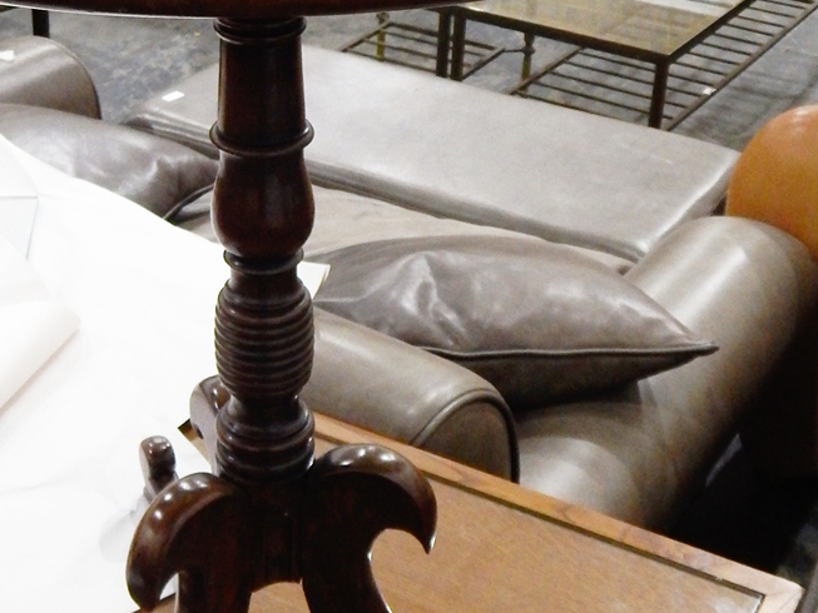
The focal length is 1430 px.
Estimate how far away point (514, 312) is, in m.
1.31
